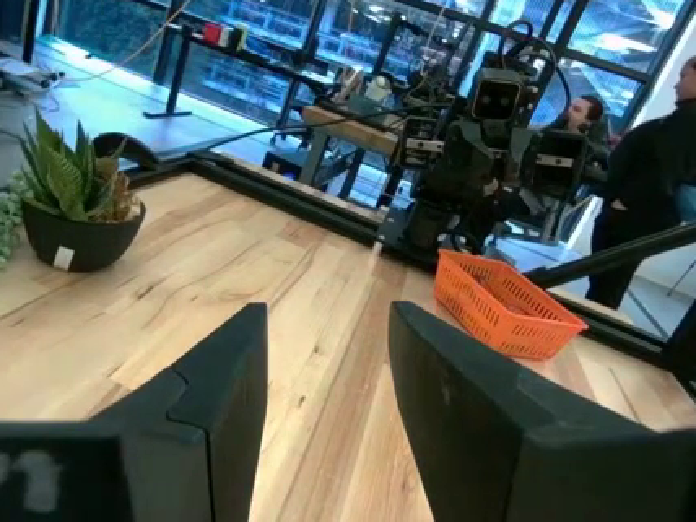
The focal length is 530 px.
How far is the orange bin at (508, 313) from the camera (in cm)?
57.3
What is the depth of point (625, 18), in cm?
346.1
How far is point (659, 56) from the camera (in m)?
3.419
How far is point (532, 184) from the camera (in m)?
0.546
